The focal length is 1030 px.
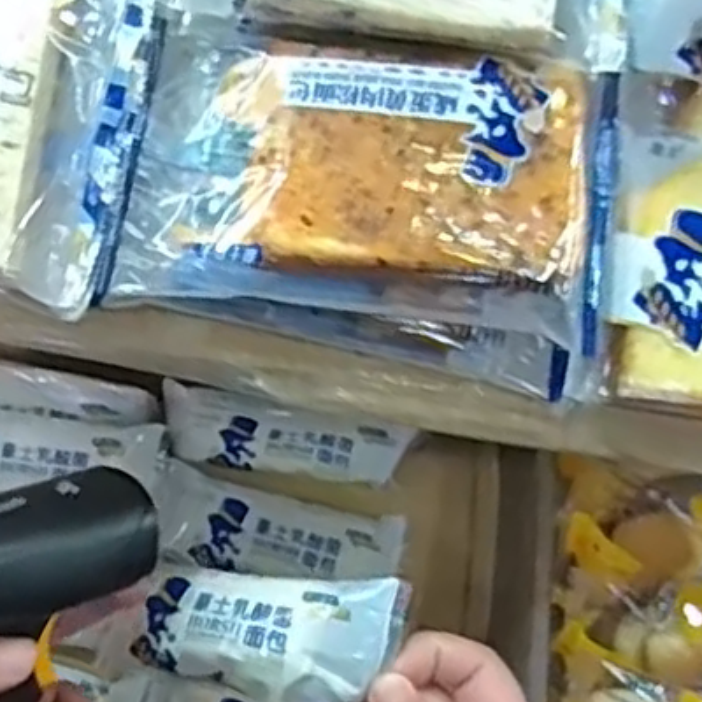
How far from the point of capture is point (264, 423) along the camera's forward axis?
1.572ft

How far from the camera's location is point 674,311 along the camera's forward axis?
1.126ft

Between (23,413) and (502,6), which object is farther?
(23,413)

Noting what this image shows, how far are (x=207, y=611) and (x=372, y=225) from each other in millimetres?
151

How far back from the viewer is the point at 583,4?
32.9 centimetres

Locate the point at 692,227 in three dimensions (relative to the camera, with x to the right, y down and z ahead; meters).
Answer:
(0.110, -0.040, 0.351)

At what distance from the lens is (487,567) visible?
0.497 meters

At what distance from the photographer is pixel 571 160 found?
1.076 feet

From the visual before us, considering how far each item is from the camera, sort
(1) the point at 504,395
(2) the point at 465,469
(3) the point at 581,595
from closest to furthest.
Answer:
(1) the point at 504,395, (3) the point at 581,595, (2) the point at 465,469

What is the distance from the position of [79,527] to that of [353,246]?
13.3 cm

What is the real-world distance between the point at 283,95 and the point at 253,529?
0.224 metres

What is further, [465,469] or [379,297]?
[465,469]

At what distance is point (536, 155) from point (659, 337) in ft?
0.230

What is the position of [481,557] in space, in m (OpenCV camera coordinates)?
(0.061, 0.097, 0.499)

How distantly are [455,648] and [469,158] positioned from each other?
6.49 inches

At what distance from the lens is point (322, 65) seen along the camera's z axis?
1.095 ft

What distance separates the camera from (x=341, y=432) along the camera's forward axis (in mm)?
480

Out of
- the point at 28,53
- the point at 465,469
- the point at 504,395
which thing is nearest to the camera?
the point at 28,53

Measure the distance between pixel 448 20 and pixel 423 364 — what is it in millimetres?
111

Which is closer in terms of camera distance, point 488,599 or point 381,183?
point 381,183

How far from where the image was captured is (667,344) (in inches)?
13.40

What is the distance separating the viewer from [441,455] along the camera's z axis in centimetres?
51.9

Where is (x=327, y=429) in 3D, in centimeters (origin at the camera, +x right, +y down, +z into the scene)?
(-1.1, 3.6, 47.9)
